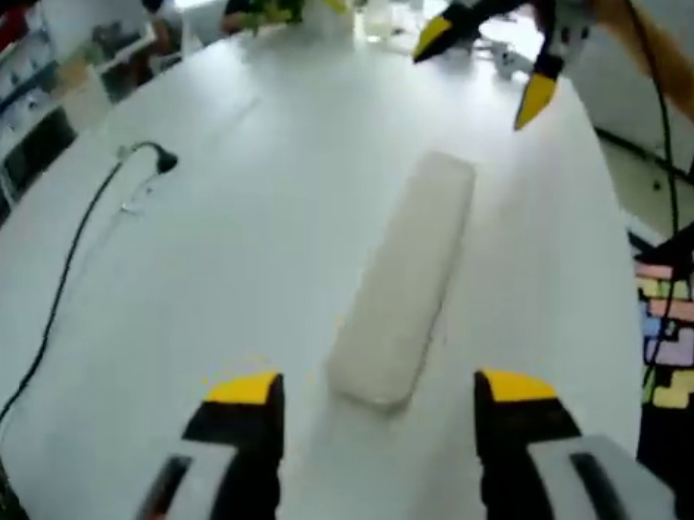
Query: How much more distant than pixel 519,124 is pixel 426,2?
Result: 996 mm
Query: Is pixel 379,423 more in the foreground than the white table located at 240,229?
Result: yes
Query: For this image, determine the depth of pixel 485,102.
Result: 413 mm
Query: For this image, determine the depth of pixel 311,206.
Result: 297 mm
